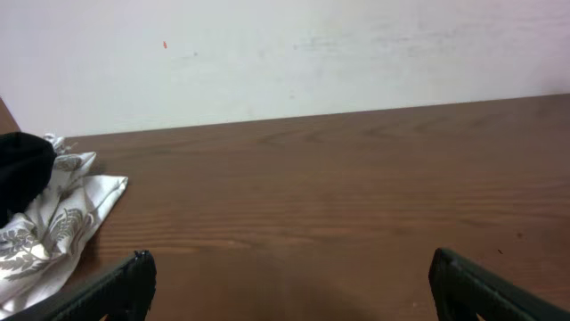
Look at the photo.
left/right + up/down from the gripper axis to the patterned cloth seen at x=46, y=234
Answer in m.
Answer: left: 0.27 m; down: 0.14 m
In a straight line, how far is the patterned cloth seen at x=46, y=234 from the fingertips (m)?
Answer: 0.35 m
